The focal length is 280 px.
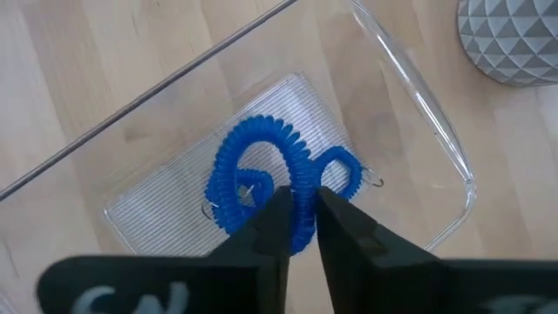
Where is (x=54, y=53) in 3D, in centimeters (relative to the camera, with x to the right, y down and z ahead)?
(-18.6, -8.6, 23.3)

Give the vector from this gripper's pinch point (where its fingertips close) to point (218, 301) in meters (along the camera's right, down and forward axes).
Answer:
(-0.018, 0.000, -0.074)

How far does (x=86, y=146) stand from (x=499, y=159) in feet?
1.197

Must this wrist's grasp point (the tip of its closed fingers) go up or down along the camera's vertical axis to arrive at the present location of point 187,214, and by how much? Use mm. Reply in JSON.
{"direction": "down", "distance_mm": 29}

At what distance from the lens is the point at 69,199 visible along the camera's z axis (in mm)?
231

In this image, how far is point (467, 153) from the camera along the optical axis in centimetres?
25.8

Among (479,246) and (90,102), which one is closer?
(90,102)

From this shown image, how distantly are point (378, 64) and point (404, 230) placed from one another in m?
0.150

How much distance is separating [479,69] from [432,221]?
0.148 m

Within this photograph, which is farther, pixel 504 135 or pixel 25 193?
pixel 504 135

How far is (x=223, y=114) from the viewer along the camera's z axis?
0.242 meters

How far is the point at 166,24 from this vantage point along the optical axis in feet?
0.788

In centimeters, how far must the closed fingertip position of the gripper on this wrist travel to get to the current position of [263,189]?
10.7

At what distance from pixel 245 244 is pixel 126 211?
0.685 ft

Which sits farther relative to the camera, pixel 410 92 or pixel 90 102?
pixel 410 92

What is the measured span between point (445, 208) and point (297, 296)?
155 millimetres

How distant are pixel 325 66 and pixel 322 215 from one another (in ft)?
0.607

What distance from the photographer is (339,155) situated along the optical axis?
0.777 feet

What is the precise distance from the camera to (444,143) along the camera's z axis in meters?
0.257

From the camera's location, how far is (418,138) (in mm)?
255

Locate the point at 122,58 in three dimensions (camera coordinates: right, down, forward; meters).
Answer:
(-0.132, -0.084, 0.237)

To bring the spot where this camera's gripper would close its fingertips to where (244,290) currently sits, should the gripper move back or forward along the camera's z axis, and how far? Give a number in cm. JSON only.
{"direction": "back", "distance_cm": 7.4}

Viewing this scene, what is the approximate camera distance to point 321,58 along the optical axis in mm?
250

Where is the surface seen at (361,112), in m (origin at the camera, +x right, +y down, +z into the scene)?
(0.073, -0.040, 0.251)

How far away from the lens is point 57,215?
23.0 cm
